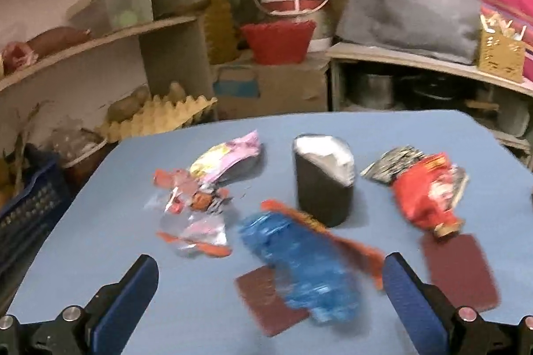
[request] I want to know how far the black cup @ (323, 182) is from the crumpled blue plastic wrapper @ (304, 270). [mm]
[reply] That's roughly 97 millimeters.
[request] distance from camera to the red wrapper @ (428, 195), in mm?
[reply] Its depth is about 225 millimeters.
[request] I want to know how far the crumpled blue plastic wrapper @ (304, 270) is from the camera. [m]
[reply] Estimated at 0.153 meters.
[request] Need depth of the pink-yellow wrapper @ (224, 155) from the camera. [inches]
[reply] Close to 13.0 inches.
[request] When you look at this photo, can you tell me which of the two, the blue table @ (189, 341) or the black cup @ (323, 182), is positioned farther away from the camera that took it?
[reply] It would be the black cup.
